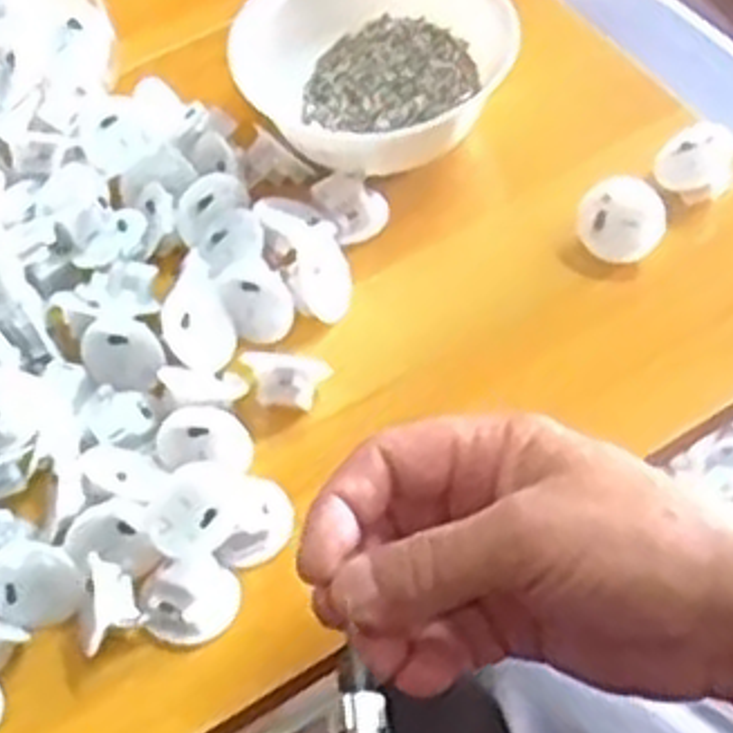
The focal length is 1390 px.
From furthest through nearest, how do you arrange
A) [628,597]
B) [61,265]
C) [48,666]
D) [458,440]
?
[61,265], [48,666], [458,440], [628,597]

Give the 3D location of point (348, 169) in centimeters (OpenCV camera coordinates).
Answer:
(-0.7, -8.1, 56.4)

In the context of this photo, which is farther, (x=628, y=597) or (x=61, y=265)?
(x=61, y=265)

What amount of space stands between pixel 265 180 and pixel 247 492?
0.485 ft

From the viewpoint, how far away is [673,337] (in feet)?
1.86

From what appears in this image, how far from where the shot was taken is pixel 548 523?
38.0cm

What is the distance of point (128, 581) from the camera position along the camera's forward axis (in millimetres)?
463

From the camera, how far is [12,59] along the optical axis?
54.5cm

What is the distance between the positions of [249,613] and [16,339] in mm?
137

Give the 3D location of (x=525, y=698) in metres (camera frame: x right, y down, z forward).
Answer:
(0.054, 0.113, 0.474)

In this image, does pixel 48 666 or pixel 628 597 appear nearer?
pixel 628 597

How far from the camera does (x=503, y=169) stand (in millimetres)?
614

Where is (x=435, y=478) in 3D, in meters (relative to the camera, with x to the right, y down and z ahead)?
(0.021, 0.033, 0.416)

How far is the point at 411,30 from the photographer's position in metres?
0.60

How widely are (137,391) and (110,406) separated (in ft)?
0.04

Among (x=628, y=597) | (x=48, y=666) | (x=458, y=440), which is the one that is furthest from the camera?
(x=48, y=666)

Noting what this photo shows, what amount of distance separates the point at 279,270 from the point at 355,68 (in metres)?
0.11

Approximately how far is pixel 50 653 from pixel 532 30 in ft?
1.11

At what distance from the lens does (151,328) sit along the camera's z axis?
0.52m

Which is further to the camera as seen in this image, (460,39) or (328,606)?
(460,39)

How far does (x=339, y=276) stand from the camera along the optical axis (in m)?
0.54

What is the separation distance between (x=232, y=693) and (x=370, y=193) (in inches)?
8.37

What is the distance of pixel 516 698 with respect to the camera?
0.47 metres
